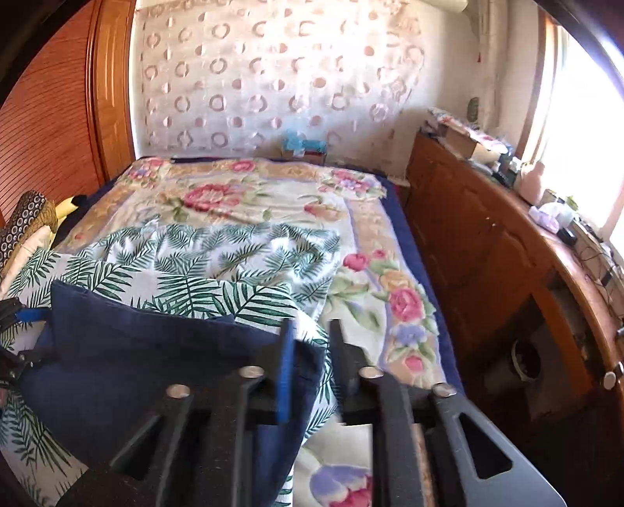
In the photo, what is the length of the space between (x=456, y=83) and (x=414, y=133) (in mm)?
630

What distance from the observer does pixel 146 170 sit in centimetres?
106.3

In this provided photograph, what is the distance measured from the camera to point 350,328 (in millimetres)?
586

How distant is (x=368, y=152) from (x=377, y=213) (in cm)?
102.5

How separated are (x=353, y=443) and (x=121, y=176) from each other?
1583 millimetres

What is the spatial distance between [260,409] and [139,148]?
2.51 meters

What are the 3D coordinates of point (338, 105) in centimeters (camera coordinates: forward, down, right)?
(157.8, -112.4, 19.8)

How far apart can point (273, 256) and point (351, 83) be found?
1.56m

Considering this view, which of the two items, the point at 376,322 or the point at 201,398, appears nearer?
the point at 201,398

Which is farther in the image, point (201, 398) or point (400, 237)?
point (400, 237)

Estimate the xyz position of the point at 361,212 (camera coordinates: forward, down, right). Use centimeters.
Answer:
(101.6, -17.9, 21.2)

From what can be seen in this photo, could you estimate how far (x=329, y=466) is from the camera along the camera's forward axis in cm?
32.9

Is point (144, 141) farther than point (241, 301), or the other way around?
point (144, 141)

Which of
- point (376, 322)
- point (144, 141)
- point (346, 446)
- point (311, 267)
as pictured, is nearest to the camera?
point (346, 446)

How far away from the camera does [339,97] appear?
1540 mm

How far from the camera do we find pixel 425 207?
1.56m

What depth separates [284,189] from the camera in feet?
3.51

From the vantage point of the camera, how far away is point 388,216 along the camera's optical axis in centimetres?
103.6

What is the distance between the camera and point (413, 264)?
2.728 ft

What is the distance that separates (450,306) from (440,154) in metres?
0.97

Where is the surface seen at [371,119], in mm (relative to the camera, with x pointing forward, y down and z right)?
(1623, -1035, 455)

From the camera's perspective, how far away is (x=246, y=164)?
3.961 ft

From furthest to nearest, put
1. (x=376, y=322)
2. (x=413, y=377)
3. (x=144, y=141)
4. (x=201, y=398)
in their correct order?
(x=144, y=141)
(x=376, y=322)
(x=413, y=377)
(x=201, y=398)
